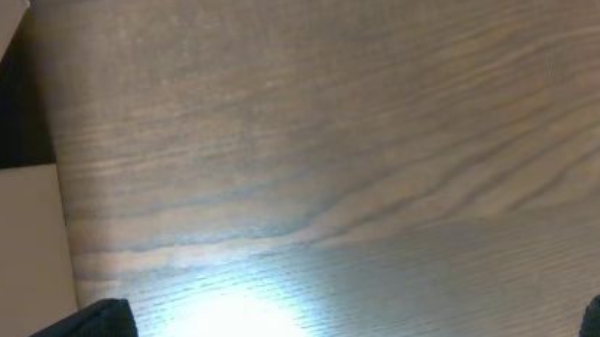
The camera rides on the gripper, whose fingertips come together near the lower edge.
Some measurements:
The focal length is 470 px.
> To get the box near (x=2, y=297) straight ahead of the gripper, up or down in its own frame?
down
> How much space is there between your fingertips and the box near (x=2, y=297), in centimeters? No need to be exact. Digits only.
26
